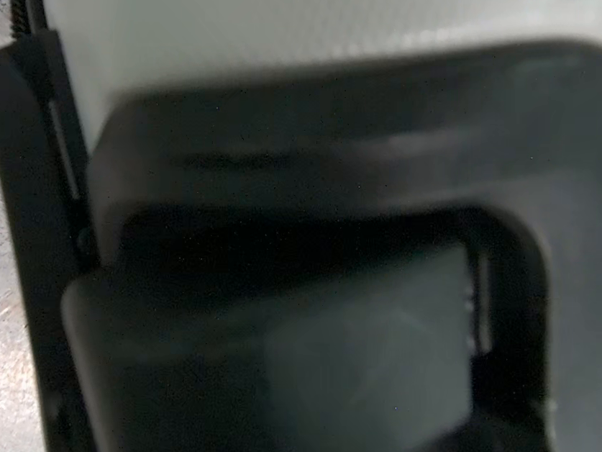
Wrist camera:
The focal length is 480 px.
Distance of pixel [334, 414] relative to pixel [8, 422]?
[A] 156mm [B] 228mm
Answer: B
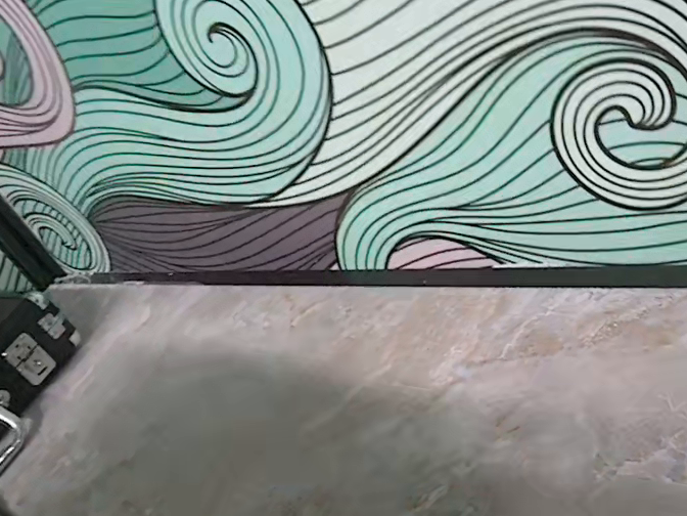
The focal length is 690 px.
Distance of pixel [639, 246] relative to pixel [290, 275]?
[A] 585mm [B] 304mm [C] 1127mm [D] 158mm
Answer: B
